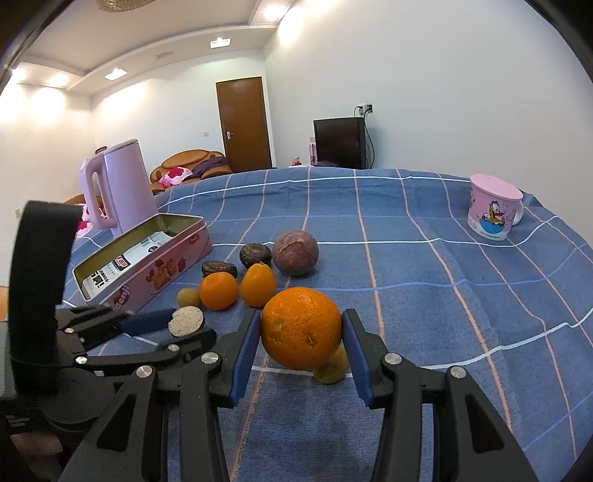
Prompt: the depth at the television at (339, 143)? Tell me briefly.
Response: 168.7 centimetres from the camera.

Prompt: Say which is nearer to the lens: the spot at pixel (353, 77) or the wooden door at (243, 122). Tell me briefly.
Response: The spot at pixel (353, 77).

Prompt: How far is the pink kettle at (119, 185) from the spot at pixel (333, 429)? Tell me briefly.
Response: approx 54.4 centimetres

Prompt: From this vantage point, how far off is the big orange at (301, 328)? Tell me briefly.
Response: Around 10.5 centimetres.

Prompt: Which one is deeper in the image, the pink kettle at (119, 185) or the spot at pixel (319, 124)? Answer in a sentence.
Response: The spot at pixel (319, 124) is further.

